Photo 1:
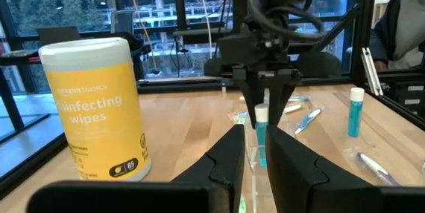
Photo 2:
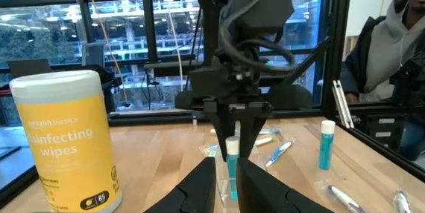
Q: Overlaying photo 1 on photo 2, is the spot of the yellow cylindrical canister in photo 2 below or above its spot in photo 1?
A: below
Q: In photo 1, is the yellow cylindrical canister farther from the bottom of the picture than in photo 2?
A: yes
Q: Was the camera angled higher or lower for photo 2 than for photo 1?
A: higher
